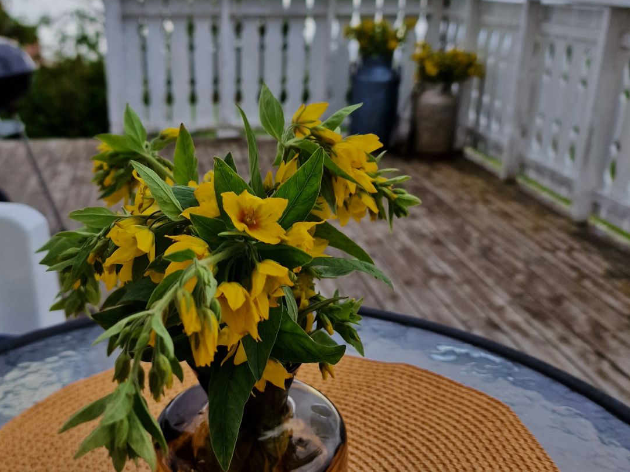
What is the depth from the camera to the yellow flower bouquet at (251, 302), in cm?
48.6
